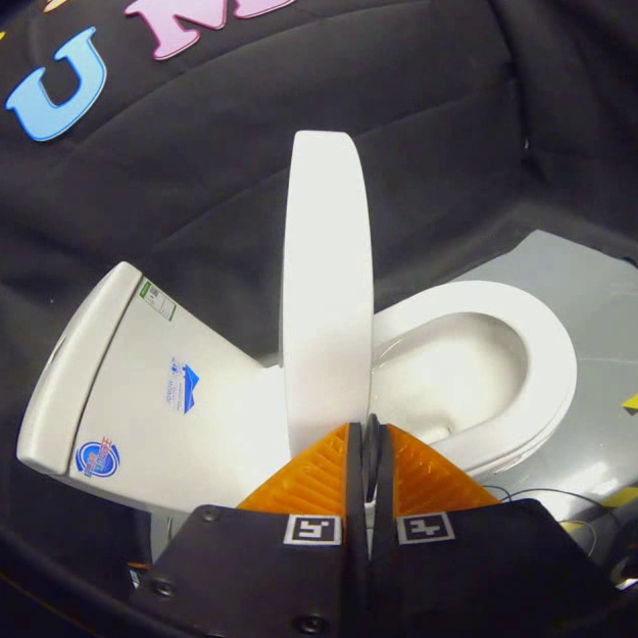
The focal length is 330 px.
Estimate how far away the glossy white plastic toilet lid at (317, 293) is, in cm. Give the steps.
True size ≈ 3.5 cm
Edge pixels: (282, 293), (372, 295)
Size in the image = √((372 − 282)² + (295 − 293)²) = 90 px
Depth = focal length × true size / size in the image = 330 × 3.5 / 90 = 12.8 cm
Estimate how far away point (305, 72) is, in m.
0.578
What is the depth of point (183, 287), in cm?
84.4
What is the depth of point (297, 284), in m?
0.126
